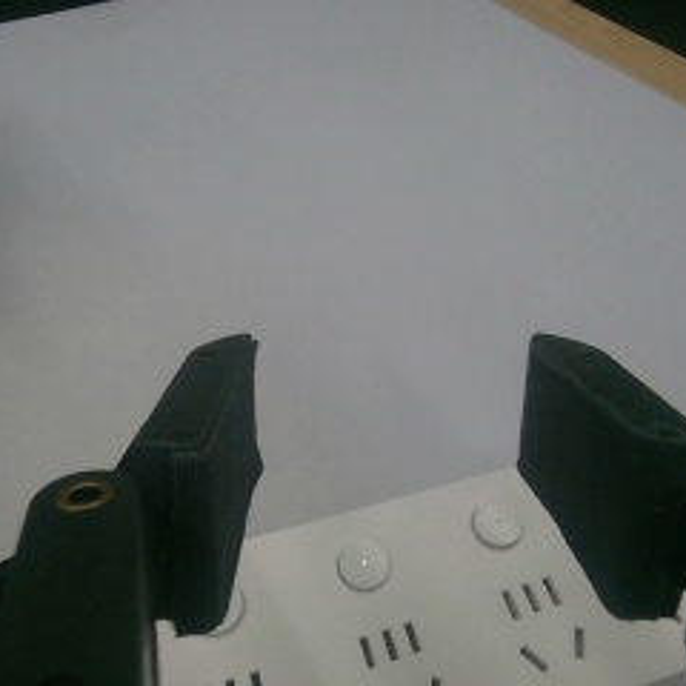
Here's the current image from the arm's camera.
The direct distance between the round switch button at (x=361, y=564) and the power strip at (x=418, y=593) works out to 1.7 cm.
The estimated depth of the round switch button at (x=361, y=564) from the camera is 17.6 cm.
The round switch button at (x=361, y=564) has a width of 1.5 cm.
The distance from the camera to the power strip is 17.3 cm.
